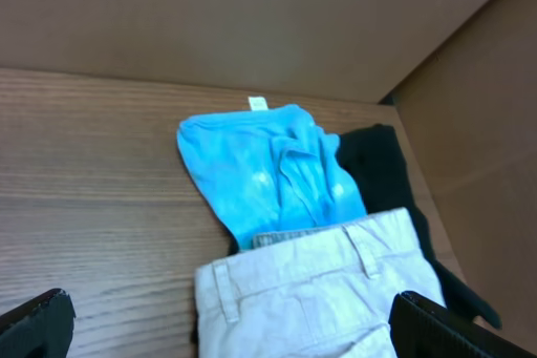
Which way, left or right, should you tell someone standing in front of the camera and facing it to turn so the black garment at (370, 158) is straight ahead?
Answer: left
To tow the black garment at (370, 158) toward the nearer side edge of the picture, do you pull it left?
Answer: no
